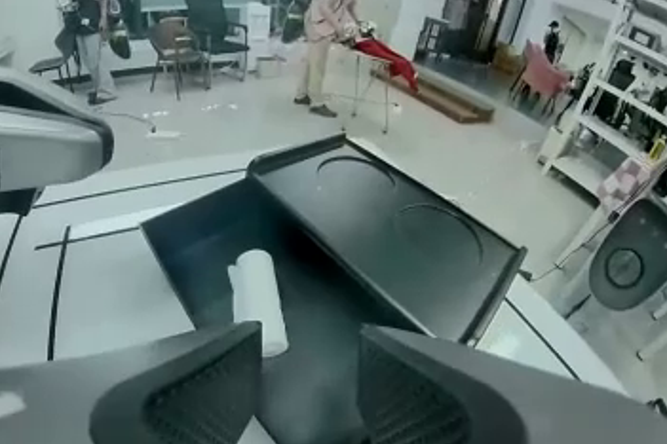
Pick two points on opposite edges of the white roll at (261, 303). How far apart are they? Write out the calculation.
Actual size ≈ 3.7 cm
Edge pixels: (234, 308), (279, 300)
Size in the image = √((279 - 234)² + (308 - 300)²) = 46 px
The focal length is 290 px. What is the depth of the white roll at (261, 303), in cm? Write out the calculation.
Distance from the camera = focal length × actual size / size in the image = 290 × 3.7 / 46 = 23.3 cm
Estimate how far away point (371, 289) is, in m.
0.192
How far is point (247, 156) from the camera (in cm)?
42.6
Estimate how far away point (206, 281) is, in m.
0.242
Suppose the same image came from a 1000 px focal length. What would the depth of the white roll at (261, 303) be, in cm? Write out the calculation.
Distance from the camera = focal length × actual size / size in the image = 1000 × 3.7 / 46 = 80.4 cm
